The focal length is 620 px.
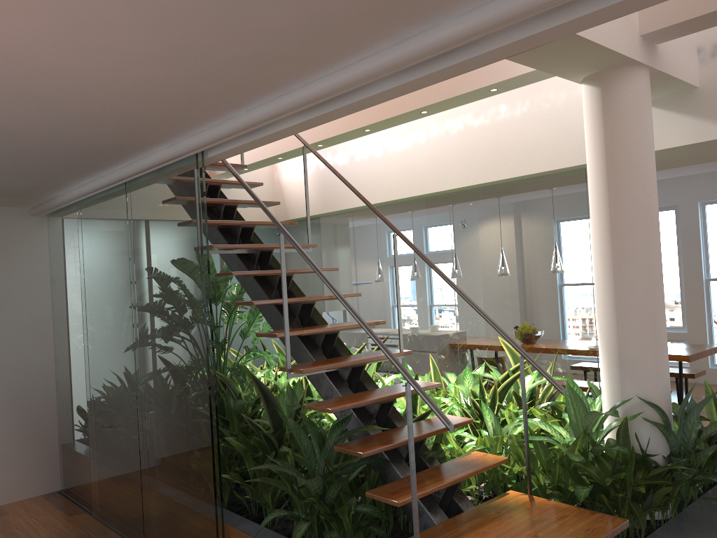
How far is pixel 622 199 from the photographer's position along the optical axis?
307 centimetres

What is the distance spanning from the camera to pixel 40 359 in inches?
201

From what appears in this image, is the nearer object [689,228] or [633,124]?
[633,124]

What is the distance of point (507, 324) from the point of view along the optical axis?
15.5ft

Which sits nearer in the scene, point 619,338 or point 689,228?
point 619,338

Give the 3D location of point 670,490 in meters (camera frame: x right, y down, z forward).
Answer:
(1.37, 0.97, 2.73)

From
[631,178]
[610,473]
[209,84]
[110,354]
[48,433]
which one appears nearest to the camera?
[209,84]

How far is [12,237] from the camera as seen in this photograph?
501cm

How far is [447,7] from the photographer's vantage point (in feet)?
5.72

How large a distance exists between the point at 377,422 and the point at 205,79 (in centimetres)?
189

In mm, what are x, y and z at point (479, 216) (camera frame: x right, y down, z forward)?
(951, -416, 4891)

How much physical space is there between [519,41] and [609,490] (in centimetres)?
206

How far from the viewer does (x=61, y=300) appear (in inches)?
196

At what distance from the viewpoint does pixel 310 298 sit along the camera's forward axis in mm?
3517

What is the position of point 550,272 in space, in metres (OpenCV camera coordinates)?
(1.38, 0.03, 4.44)

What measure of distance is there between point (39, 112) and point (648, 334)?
2922 mm

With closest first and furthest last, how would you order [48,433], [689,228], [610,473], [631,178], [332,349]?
[610,473]
[631,178]
[332,349]
[48,433]
[689,228]

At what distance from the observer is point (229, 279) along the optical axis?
5254mm

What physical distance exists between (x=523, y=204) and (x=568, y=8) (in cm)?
298

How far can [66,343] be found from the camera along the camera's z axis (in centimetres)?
492

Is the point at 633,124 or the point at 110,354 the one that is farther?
the point at 110,354

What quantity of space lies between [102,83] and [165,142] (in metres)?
0.94

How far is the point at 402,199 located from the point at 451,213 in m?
0.49
